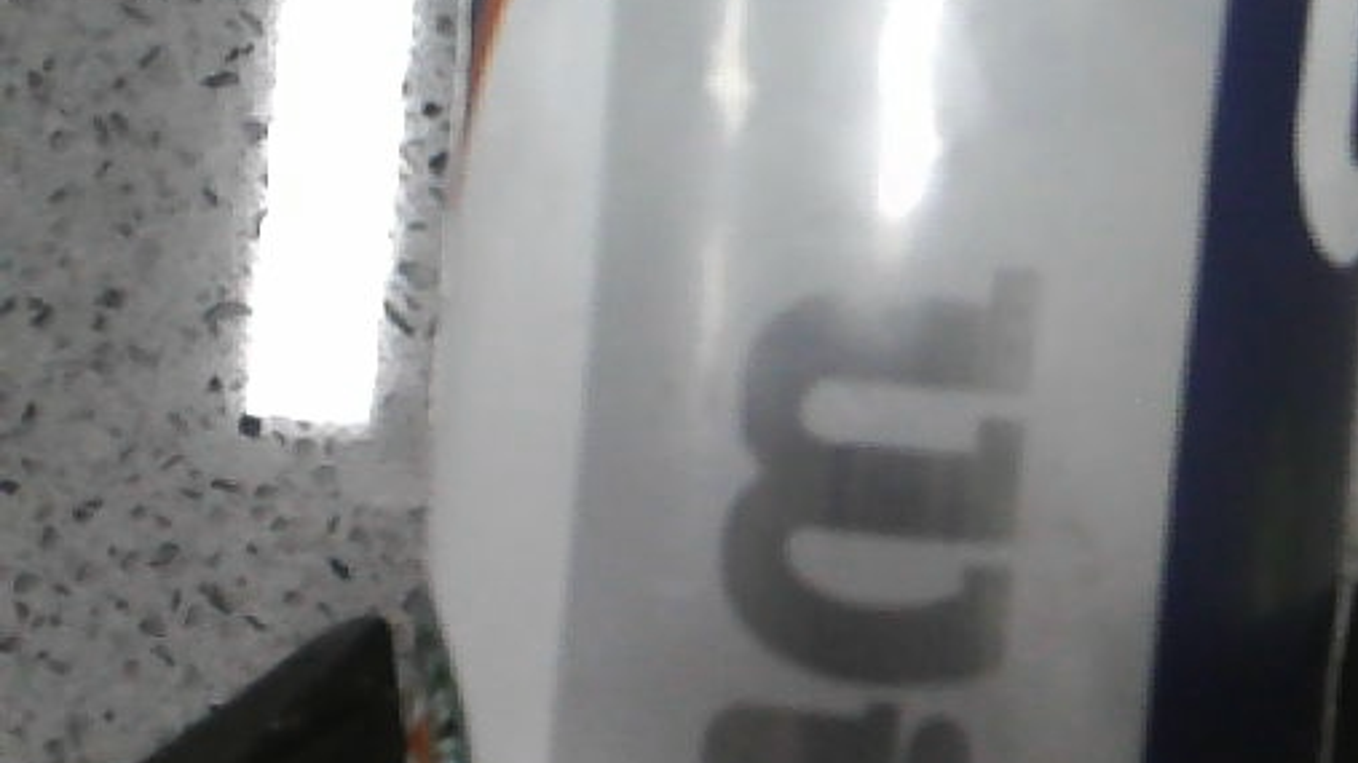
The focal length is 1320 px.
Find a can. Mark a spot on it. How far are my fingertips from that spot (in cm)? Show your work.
Where the fingertips would meet: pixel (882, 697), depth ≈ 11.7 cm
Can: pixel (920, 207), depth ≈ 7.3 cm
Ahead = object depth − fingertip depth = 7.3 − 11.7 = -4.4 cm
Right of the fingertips ≈ 0.1 cm
Down from the fingertips ≈ -3.9 cm
Total distance = √(ahead² + right² + down²) = √((-4.4)² + 0.1² + (-3.9)²) = 5.9 cm
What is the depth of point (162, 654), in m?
0.138
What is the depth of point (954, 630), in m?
0.075
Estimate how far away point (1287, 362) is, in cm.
8.0
